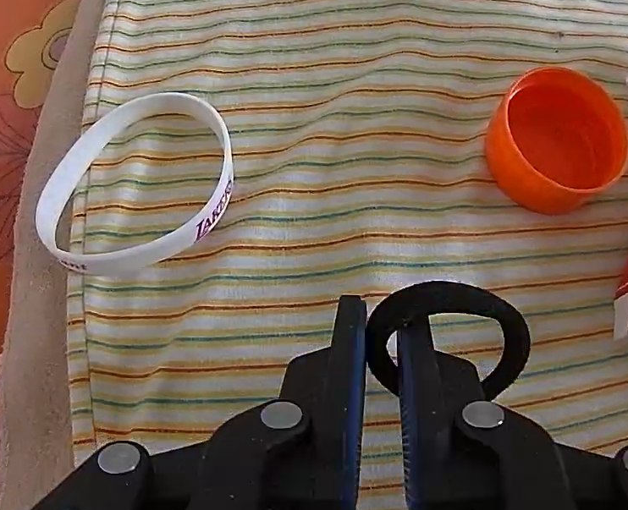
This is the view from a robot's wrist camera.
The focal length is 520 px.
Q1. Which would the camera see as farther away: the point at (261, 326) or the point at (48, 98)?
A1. The point at (48, 98).

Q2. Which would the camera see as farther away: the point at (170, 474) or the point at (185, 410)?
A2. The point at (185, 410).

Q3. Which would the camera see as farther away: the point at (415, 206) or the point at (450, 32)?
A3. The point at (450, 32).

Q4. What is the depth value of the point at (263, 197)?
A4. ~166 millimeters.

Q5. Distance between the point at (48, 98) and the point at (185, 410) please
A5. ~142 millimeters.

